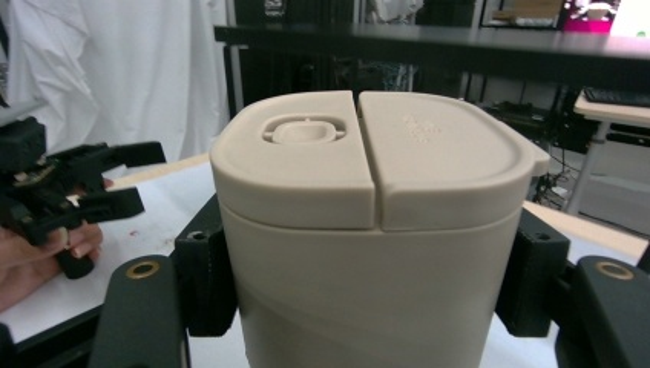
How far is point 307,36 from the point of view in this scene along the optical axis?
246 millimetres

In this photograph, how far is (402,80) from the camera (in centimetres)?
231.2

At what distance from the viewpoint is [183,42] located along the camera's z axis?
158.2 cm

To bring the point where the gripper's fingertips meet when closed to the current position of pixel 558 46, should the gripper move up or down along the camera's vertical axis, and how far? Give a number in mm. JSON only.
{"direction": "up", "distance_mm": 69}

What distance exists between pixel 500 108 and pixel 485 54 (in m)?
3.118

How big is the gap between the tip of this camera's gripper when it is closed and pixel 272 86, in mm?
2054

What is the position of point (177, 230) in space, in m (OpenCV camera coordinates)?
(-0.173, 0.056, 0.390)

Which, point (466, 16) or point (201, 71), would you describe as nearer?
point (201, 71)

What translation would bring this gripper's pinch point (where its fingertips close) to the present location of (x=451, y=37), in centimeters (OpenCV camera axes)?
(6.9, -9.6, 9.2)

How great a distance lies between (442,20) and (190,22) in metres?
1.571

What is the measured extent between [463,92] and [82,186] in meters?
3.307

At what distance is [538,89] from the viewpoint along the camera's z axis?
2.782 metres

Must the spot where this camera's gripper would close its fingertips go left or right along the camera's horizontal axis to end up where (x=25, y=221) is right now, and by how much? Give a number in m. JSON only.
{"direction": "left", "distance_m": 0.219}

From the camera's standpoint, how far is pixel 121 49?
147.5cm

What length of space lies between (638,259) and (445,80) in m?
2.142

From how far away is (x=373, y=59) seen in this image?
0.211m

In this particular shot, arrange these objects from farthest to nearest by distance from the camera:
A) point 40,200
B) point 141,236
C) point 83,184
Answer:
1. point 141,236
2. point 83,184
3. point 40,200

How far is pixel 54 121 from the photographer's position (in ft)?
4.359

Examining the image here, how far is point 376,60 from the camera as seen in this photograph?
21.0cm

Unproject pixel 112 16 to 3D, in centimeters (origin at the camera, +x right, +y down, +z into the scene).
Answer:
(-91.3, -71.9, 142.3)

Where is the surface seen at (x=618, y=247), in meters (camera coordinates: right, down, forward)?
(0.324, 0.071, 0.365)

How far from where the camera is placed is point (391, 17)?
2.544 m

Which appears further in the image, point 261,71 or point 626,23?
point 261,71

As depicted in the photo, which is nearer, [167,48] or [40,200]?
[40,200]

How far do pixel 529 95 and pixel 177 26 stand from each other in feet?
9.123

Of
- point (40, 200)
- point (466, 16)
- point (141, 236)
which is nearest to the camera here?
point (40, 200)

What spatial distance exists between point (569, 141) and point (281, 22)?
7.038 ft
